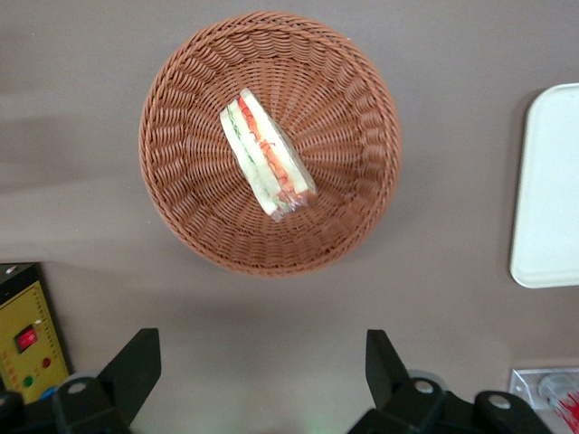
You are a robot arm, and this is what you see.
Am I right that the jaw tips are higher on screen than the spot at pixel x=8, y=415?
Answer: yes
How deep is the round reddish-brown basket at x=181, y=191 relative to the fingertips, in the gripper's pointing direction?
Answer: ~28.3 cm
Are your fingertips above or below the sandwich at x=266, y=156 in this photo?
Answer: below
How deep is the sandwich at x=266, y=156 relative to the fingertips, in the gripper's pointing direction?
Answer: ~20.2 cm
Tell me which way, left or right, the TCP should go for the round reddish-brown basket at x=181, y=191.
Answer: left
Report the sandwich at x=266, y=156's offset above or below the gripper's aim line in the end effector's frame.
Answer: up by 8.5 cm
